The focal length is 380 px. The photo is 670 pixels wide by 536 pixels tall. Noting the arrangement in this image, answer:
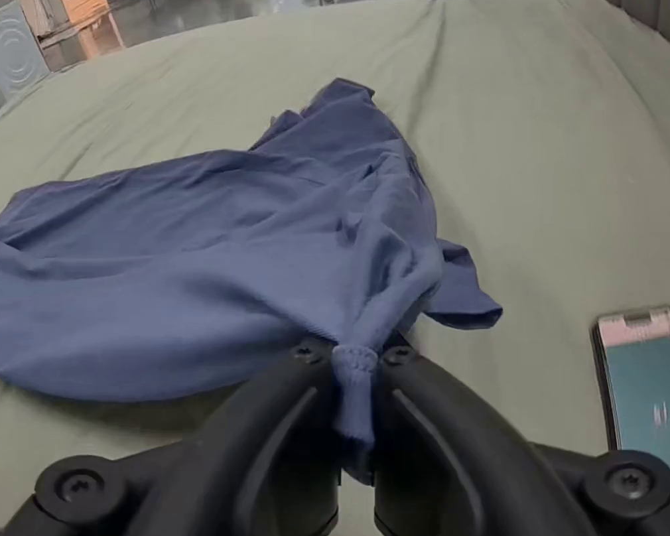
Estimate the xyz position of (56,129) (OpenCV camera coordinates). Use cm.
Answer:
(-60.8, -25.6, 63.5)

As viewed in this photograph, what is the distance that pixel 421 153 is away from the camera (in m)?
0.387

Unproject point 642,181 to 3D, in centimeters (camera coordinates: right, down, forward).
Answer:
(31.9, -7.0, 29.9)

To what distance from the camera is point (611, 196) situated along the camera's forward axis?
301mm

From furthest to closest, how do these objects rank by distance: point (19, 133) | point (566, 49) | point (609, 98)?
point (19, 133)
point (566, 49)
point (609, 98)

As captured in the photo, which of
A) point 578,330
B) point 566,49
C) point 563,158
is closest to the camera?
point 578,330

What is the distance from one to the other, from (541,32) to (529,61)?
15.6 centimetres

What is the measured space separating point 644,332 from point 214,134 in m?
0.532

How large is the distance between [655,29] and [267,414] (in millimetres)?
953

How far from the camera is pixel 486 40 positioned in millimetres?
547

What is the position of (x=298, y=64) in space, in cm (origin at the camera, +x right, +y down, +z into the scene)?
(-6.8, -35.1, 59.0)

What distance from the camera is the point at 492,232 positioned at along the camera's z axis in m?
0.308

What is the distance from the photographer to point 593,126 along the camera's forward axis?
0.362m

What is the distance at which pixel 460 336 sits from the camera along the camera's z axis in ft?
0.858

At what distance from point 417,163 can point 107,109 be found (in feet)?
2.128

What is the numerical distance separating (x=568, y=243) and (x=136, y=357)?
32.7cm

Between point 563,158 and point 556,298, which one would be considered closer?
point 556,298

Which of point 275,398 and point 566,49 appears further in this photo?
point 566,49

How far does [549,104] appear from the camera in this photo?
15.83 inches

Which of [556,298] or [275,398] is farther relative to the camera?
[556,298]

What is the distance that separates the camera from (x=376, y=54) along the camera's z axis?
22.42 inches

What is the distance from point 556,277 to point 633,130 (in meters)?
0.261

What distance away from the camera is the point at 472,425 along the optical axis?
7.3 cm
